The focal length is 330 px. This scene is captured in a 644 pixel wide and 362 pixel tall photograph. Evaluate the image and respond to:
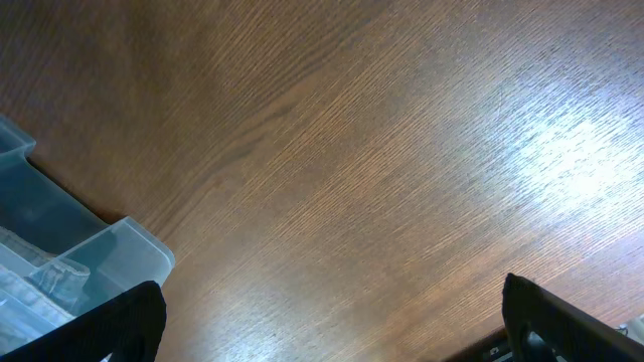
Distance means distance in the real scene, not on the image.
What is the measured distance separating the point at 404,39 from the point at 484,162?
121 mm

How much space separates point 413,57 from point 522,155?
12.2 cm

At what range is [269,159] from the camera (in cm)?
28.8

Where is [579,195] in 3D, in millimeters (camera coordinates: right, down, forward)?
(222, 14, 276)

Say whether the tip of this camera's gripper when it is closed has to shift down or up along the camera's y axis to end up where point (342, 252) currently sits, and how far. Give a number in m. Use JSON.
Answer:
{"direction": "down", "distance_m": 0.036}

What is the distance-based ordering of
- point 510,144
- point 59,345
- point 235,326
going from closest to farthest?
point 59,345
point 510,144
point 235,326

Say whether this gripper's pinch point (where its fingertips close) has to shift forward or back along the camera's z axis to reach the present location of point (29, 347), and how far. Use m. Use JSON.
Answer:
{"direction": "back", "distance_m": 0.034}

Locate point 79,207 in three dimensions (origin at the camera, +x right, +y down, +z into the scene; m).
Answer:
(-0.239, 0.028, 0.323)

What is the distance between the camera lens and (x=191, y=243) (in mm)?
330

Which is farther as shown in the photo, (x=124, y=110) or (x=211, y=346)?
(x=211, y=346)

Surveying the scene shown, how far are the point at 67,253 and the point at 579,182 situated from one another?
1.428ft

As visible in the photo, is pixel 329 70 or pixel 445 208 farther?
pixel 445 208

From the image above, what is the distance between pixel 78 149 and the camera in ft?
0.985

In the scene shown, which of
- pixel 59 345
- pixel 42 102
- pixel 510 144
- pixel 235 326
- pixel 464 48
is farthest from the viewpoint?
pixel 235 326

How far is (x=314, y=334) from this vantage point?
0.362 metres

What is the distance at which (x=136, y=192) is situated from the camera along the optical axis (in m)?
0.313

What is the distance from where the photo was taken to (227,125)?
279mm

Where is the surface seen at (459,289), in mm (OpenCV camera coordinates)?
(139, 109, 323)

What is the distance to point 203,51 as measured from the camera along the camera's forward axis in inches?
10.15

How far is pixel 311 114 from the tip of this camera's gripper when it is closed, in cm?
19.6

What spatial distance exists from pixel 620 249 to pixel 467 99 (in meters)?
0.204

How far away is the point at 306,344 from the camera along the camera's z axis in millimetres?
369

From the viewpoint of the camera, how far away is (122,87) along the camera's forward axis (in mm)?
274

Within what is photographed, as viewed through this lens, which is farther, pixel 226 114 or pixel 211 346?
pixel 211 346

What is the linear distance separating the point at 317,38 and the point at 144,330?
223 millimetres

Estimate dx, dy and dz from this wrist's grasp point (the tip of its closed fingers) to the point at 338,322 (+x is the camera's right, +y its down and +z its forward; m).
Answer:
(0.021, 0.120, 0.258)

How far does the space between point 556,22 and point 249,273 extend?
0.337 metres
